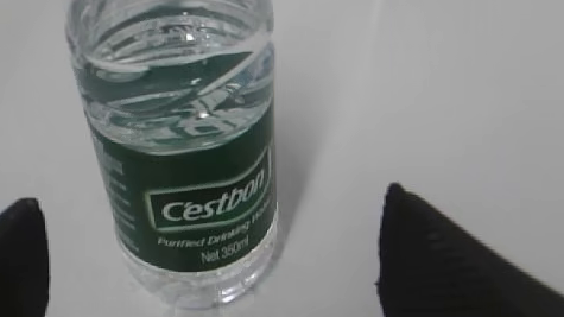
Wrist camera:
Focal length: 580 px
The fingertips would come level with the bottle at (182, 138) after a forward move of 44 millimetres.
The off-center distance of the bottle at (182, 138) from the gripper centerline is 8 millimetres left.
